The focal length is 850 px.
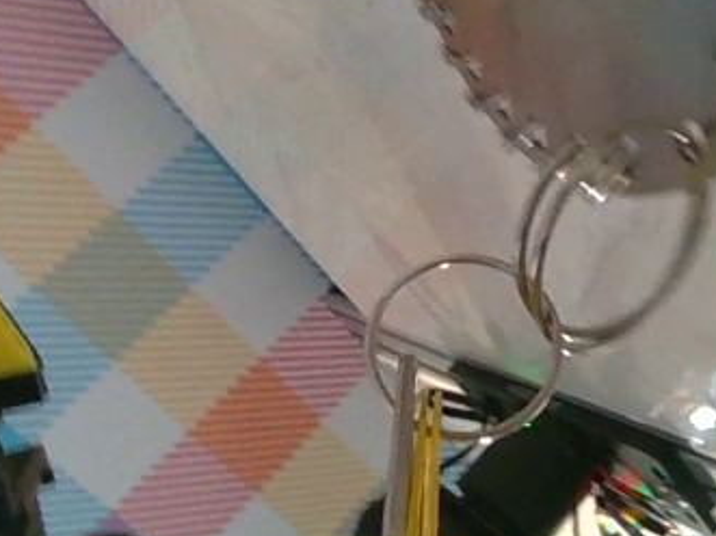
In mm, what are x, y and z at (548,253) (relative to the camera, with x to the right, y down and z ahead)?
(74, -5, 327)

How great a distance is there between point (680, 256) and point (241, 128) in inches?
12.67

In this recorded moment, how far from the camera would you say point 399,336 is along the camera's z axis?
63.2 centimetres

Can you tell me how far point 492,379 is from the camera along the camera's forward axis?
520 millimetres

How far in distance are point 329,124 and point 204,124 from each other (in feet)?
0.685

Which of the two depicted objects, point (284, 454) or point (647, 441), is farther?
point (284, 454)

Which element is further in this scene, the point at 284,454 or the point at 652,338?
the point at 284,454

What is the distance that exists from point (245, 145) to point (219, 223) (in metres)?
0.178

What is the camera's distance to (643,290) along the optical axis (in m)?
0.289

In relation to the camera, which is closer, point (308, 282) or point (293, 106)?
point (293, 106)

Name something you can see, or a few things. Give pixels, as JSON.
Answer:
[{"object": "keyring", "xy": [697, 219]}, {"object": "small split ring", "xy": [455, 351]}, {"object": "key", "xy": [416, 472]}]

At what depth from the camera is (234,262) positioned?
721 millimetres

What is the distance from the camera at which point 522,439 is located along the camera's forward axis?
0.465 meters

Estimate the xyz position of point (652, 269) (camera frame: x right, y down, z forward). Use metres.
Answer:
(0.096, 0.000, 0.275)

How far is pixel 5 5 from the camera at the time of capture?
633 mm

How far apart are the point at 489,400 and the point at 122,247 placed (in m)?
0.326

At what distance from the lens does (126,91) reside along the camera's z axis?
673 mm

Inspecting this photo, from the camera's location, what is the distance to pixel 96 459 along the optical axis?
69.0 centimetres
